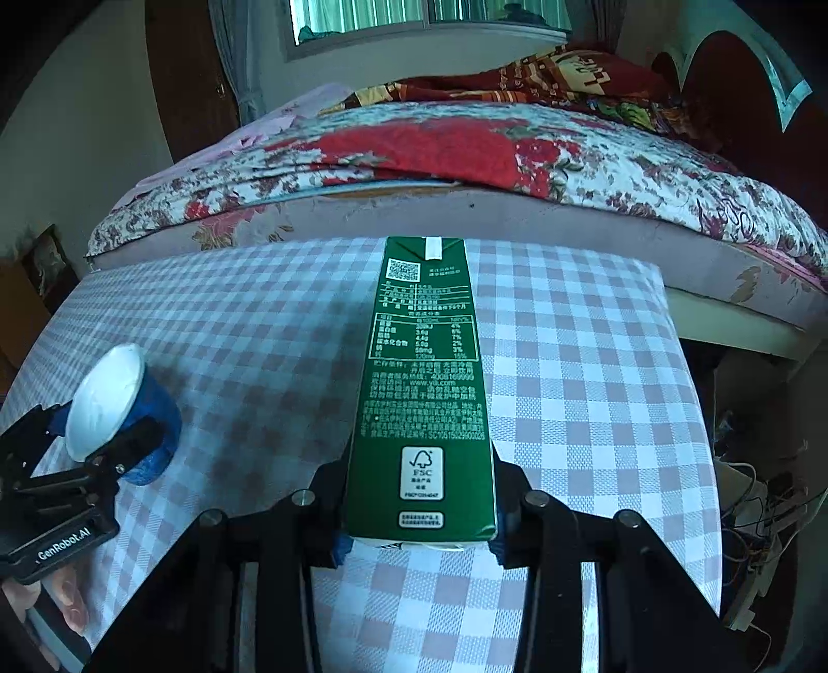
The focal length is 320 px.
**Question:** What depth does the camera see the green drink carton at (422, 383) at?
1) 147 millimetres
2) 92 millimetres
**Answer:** 2)

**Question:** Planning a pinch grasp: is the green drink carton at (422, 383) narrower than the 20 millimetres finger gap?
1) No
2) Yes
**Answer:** 1)

